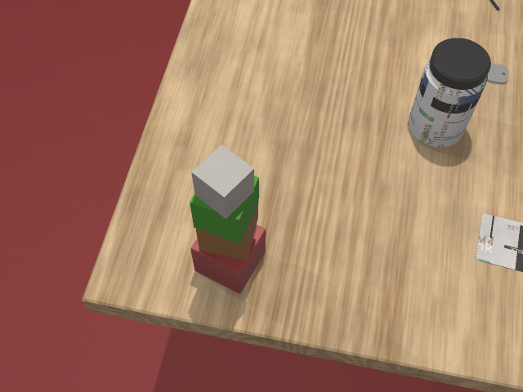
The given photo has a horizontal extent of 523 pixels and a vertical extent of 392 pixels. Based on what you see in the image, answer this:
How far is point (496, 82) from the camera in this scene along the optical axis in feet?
2.511

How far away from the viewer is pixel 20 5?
1826mm

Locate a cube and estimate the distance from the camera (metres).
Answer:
(223,181), 0.499 metres

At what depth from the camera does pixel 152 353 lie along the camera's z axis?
134.0cm

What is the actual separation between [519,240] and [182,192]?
340 mm

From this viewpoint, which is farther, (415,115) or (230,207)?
(415,115)

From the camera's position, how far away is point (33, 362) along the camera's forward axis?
52.34 inches

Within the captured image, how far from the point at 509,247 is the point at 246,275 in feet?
0.859

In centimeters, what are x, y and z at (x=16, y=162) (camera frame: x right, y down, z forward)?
(-57.0, -7.7, 156.7)

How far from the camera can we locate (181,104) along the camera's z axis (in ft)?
2.456

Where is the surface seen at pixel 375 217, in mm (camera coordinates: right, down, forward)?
(115, 22, 678)

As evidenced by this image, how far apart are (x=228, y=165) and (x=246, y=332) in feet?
0.609

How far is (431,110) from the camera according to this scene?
673mm

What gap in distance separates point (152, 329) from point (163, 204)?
74.0cm

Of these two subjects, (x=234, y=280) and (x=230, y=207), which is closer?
(x=230, y=207)

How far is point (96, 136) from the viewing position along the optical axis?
1607 mm

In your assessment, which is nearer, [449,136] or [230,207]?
[230,207]

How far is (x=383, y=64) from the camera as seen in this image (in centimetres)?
78.1
